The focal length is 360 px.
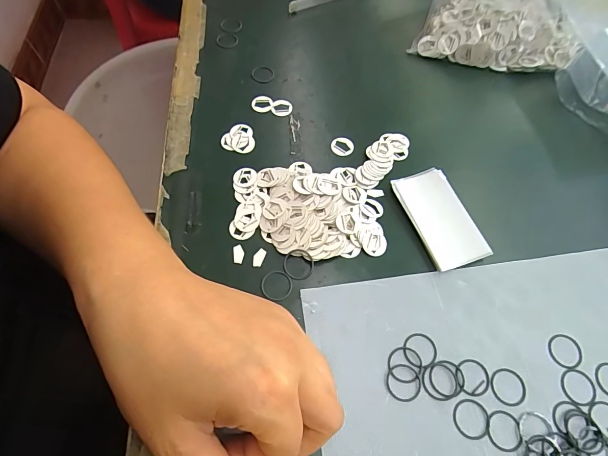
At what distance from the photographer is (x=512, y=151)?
0.38 m

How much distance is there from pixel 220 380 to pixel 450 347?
5.86 inches

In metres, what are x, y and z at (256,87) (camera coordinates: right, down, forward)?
(-0.042, -0.124, 0.319)

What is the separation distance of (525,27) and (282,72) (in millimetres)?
226

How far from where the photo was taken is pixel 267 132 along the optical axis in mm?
298

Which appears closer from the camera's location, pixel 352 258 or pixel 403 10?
pixel 352 258

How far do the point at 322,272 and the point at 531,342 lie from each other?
14.0 centimetres

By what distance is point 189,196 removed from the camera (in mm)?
266

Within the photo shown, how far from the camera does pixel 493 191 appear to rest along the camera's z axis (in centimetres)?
39.3

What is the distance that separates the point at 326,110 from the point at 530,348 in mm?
234

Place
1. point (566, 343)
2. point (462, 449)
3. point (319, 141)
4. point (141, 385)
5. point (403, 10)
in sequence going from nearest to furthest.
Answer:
point (141, 385), point (462, 449), point (566, 343), point (319, 141), point (403, 10)

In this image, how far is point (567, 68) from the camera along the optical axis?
12.95 inches

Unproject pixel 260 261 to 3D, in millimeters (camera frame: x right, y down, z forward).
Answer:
(-30, 23, 247)

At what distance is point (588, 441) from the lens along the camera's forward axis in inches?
7.99

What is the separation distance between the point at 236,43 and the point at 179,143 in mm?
127

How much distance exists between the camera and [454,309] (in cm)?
23.5

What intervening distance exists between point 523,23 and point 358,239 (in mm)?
263

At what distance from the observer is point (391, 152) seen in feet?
0.95

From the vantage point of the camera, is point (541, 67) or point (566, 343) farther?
point (541, 67)

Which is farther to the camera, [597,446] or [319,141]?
[319,141]

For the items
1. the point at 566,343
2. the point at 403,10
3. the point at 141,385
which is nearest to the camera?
the point at 141,385

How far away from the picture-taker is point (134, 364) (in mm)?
147

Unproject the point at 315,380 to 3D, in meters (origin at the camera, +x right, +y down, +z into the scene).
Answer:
(0.006, 0.072, 0.171)
